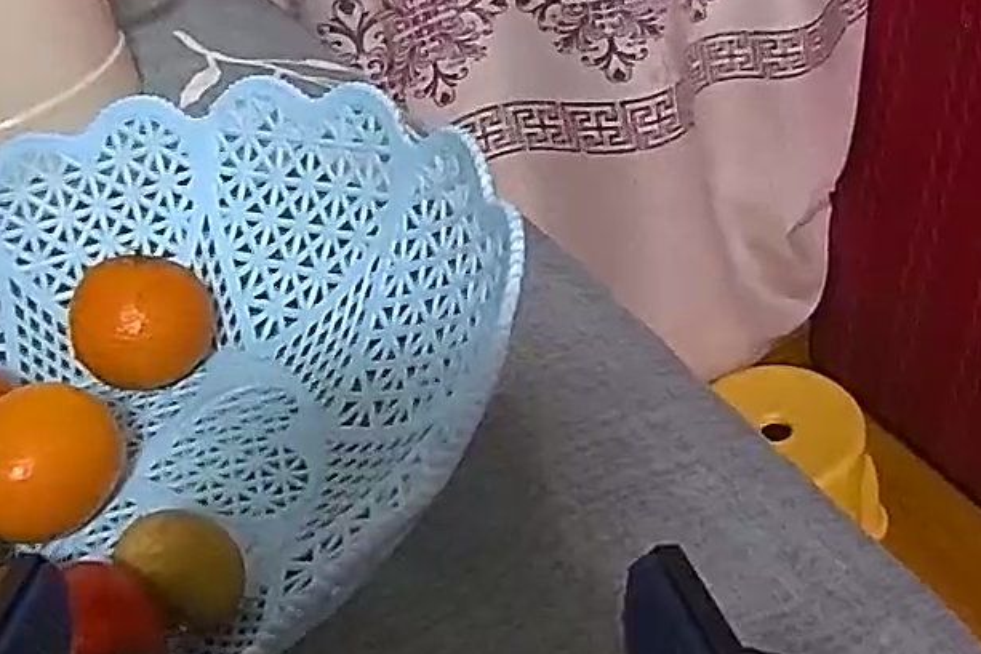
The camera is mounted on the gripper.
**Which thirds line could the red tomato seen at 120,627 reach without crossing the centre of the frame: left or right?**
left

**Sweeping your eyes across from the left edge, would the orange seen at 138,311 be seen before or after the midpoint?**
before

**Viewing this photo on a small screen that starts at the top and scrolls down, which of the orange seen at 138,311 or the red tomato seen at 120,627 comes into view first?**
the orange

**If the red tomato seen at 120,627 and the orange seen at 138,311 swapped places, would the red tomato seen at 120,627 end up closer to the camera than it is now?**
no

